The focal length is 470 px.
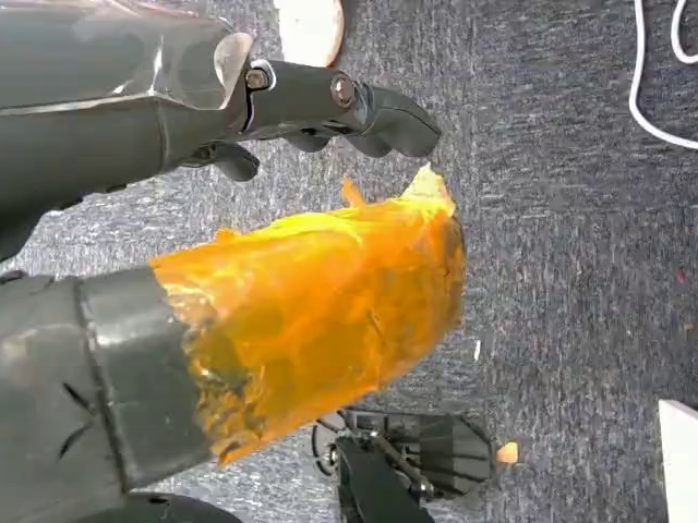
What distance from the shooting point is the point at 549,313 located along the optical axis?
61.2cm

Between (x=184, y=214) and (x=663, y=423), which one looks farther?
(x=184, y=214)

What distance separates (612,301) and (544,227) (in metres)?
0.121

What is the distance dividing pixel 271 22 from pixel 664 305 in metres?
0.720

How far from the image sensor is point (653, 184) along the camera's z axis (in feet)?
1.922

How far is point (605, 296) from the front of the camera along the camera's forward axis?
0.592m

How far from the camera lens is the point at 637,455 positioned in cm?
56.6

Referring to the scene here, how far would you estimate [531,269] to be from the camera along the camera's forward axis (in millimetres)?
625

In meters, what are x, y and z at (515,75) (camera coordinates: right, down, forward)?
(0.227, -0.256, 0.655)

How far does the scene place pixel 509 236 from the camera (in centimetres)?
63.8

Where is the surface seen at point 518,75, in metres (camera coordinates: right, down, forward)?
(0.231, -0.255, 0.653)

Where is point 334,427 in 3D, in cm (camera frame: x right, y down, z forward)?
(-2.3, 25.0, 70.0)

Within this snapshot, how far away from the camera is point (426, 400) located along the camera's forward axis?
25.73 inches

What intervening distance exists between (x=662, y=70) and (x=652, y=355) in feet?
1.148

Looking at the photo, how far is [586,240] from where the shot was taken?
0.606 m

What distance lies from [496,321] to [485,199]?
6.56 inches

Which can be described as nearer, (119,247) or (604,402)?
(604,402)

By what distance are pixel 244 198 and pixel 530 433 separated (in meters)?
0.553

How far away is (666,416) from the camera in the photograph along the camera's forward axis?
537 mm

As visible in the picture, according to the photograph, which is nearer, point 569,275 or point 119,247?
point 569,275

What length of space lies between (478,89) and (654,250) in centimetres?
30.8
